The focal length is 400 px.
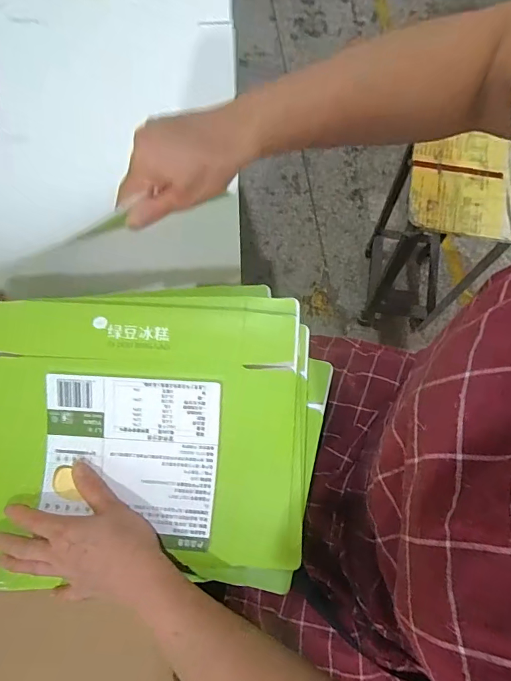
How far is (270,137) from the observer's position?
0.326m

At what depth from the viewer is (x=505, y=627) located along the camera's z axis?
0.124 meters

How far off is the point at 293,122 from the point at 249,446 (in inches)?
10.36

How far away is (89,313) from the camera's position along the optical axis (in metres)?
0.367

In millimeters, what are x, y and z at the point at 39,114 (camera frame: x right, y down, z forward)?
(-275, -282, 580)

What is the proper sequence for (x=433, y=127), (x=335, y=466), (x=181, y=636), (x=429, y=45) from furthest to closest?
(x=335, y=466), (x=433, y=127), (x=429, y=45), (x=181, y=636)

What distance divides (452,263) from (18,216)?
1084 mm

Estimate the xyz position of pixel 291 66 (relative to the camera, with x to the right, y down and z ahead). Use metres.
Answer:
(0.129, -0.897, 1.476)

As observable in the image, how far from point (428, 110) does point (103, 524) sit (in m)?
0.418

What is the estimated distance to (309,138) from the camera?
33.3 cm

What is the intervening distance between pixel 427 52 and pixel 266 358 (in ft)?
0.824

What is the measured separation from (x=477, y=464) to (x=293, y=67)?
1645 millimetres

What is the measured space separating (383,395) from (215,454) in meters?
0.194

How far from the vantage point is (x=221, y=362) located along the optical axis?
35.6 cm

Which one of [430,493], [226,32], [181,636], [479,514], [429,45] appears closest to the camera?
[479,514]

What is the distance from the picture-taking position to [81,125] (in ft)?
1.980

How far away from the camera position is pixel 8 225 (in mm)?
579

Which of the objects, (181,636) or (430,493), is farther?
(181,636)

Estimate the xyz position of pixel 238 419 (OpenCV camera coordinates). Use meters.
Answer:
(-0.015, 0.075, 0.356)

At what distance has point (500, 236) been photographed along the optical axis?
64.5cm

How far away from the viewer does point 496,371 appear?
0.168 meters

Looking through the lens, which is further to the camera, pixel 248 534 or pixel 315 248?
pixel 315 248

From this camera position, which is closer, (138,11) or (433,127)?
(433,127)
